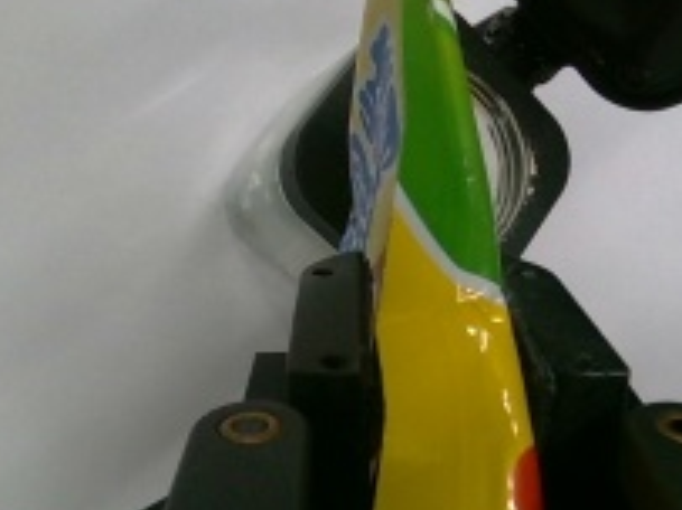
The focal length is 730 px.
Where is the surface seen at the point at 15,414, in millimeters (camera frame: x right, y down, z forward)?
(-106, 52, 235)

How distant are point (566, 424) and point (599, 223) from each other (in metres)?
0.268

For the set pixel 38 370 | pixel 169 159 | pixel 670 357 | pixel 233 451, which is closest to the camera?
pixel 233 451

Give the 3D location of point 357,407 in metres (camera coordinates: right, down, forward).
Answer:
(0.002, 0.017, 0.080)

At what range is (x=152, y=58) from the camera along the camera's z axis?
0.852ft

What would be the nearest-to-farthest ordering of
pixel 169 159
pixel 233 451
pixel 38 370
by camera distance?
1. pixel 233 451
2. pixel 38 370
3. pixel 169 159

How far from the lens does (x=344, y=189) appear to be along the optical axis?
0.639ft

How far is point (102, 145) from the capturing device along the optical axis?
25.2 centimetres

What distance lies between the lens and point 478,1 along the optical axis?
0.312 m

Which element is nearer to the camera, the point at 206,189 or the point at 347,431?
the point at 347,431

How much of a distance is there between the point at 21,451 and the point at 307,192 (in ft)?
0.433

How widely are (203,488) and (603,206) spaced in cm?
29.9

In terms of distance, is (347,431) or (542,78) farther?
(542,78)

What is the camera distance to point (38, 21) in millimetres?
246

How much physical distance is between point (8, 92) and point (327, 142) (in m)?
0.116

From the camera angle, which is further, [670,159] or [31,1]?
[670,159]

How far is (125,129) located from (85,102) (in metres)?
0.015

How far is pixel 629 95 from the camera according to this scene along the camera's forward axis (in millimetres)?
213

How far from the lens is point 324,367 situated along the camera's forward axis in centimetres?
8.2

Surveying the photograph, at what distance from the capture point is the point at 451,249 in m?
0.082

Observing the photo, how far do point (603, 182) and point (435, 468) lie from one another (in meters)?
0.286

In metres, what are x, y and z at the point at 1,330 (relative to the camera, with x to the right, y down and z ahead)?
(-0.110, 0.025, 0.236)

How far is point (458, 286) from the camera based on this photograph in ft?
0.263
